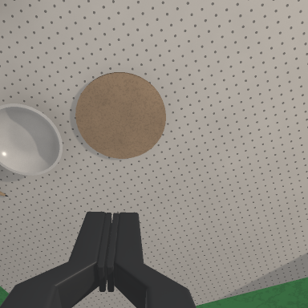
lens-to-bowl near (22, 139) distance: 10.2 inches
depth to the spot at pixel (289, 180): 12.0 inches
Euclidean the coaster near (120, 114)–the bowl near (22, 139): 4.3 inches
